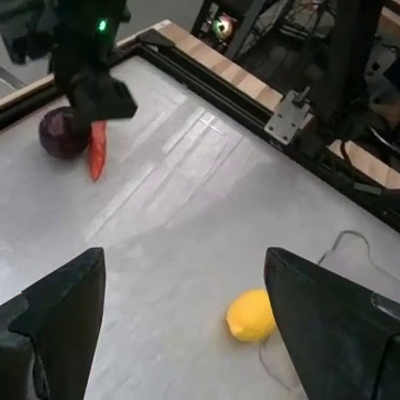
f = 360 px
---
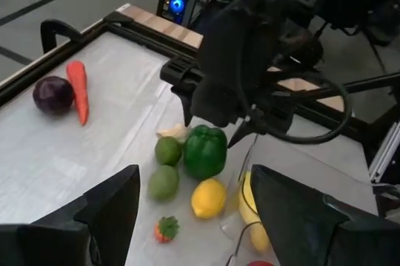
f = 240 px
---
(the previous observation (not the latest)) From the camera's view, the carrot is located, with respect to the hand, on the left.
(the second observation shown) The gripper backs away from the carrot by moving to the right.
